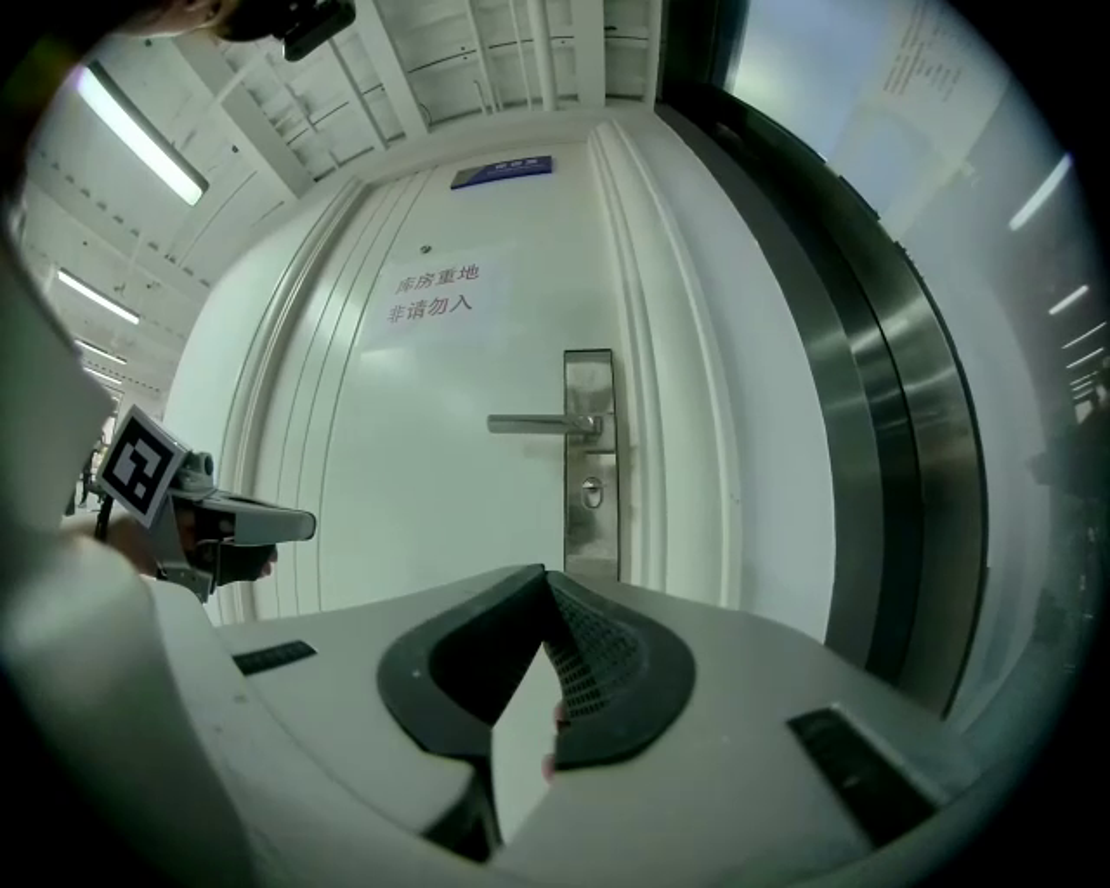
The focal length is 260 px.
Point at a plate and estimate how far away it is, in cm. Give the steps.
Position in the image: (588, 458)
Endpoints: (564, 465), (618, 465)
Size in the image = 618 - 564 = 54 px
True size ~ 6.9 cm
Distance from the camera = focal length * true size / size in the image = 260 * 6.9 / 54 = 33.2 cm
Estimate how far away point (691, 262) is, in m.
0.337
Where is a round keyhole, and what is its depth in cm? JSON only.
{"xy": [592, 495], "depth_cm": 32.4}
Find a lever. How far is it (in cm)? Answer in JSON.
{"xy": [541, 424], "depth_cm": 28.8}
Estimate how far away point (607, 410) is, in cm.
35.0
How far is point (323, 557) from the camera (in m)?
0.344
